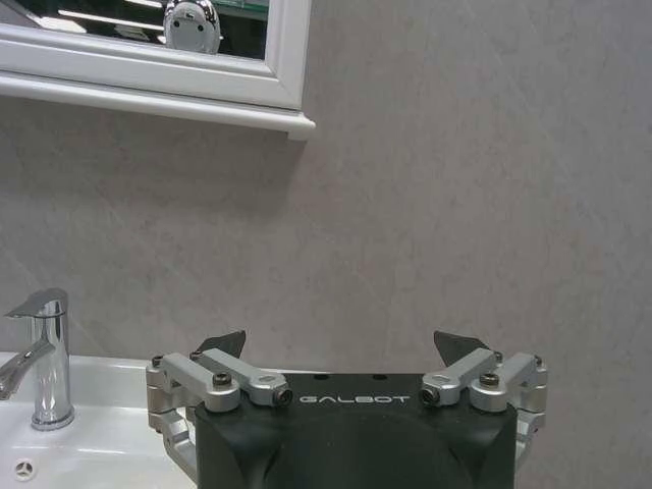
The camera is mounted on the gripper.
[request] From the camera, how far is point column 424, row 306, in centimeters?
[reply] 65.0
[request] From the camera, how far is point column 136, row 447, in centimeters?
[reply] 53.0
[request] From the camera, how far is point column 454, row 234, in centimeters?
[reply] 63.2
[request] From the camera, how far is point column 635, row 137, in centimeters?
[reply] 63.0
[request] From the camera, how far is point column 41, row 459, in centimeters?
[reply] 50.2
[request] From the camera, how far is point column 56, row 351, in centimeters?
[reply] 52.0
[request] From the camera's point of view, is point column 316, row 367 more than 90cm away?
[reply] no
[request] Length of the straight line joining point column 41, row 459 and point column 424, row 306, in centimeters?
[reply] 57.3
